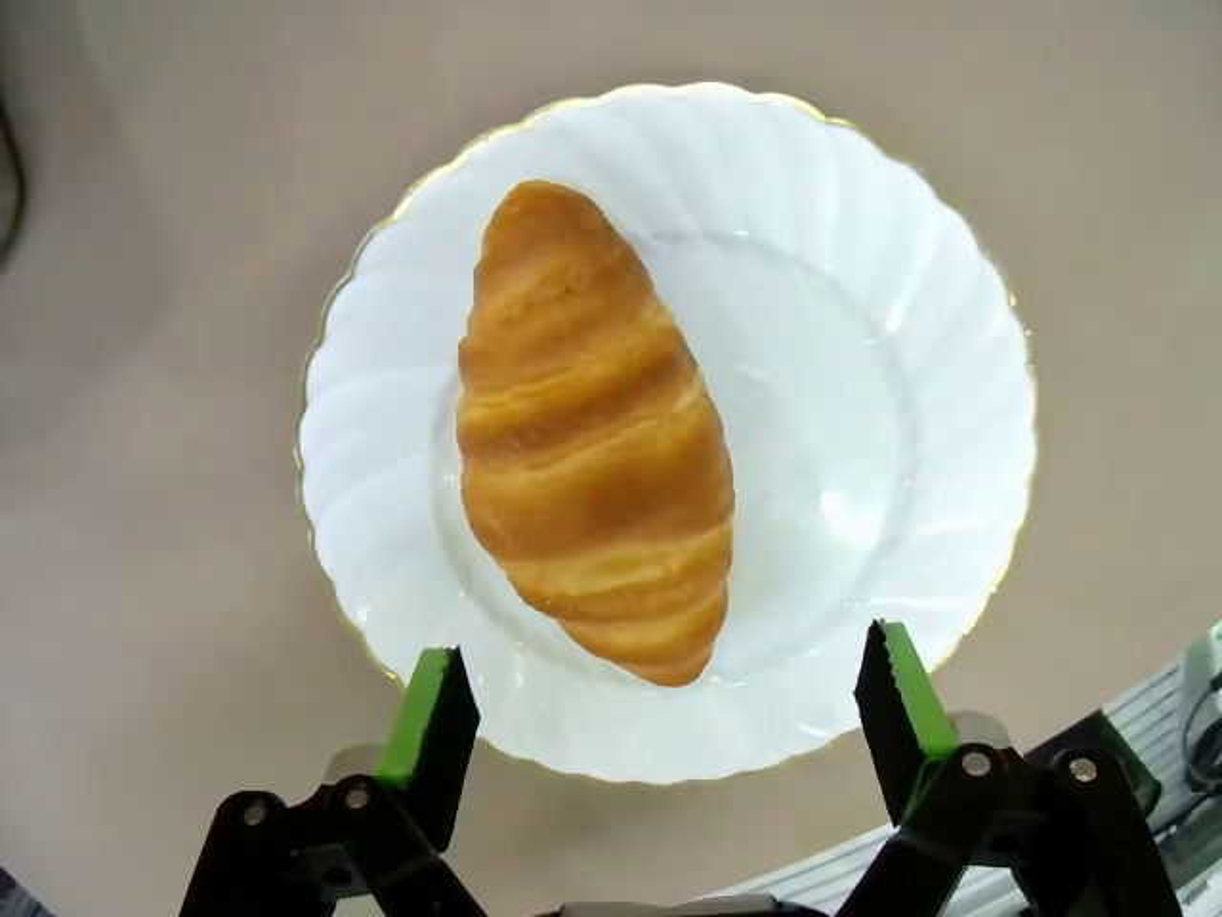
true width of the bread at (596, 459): 6 centimetres
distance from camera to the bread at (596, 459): 15 centimetres
